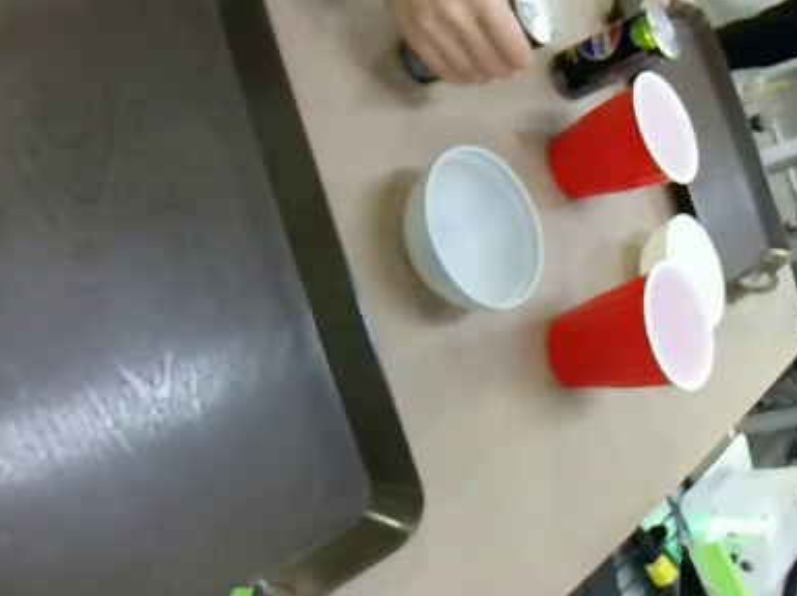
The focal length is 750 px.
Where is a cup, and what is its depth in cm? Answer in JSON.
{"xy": [636, 141], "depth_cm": 56.9}
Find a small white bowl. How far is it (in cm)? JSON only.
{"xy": [470, 218], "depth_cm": 55.8}
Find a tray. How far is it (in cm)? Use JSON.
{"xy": [116, 394], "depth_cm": 36.5}
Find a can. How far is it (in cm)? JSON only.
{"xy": [640, 38], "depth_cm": 64.3}
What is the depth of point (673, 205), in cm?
83.4
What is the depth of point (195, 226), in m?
0.417
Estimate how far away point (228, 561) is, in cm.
39.0
